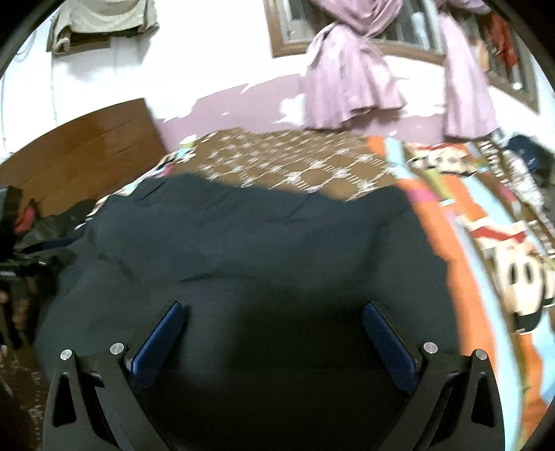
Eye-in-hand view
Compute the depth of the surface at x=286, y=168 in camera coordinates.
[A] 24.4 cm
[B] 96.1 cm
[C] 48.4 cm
[C] 48.4 cm
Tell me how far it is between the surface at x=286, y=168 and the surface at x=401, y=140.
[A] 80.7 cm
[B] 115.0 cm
[A] 80.7 cm
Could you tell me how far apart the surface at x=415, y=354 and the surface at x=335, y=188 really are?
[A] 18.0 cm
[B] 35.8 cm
[B] 35.8 cm
